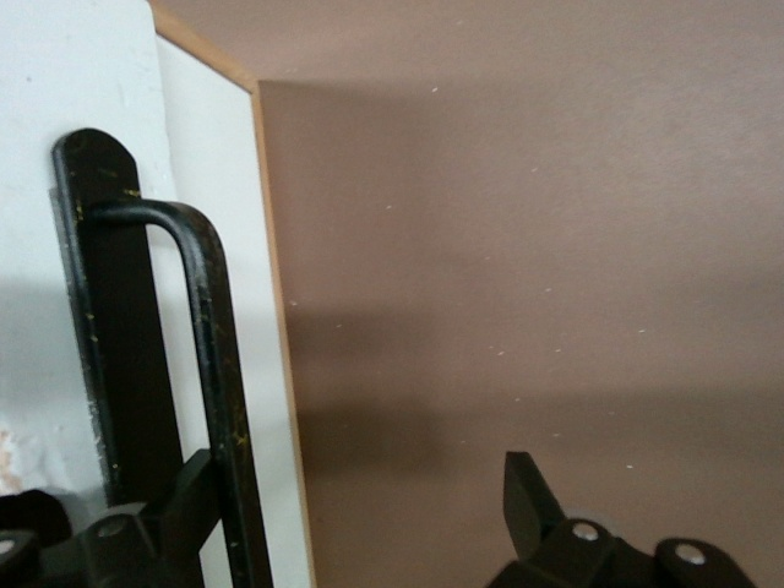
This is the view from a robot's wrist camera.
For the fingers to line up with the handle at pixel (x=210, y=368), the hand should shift four centimetres left.
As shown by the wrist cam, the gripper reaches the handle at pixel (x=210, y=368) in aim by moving up.
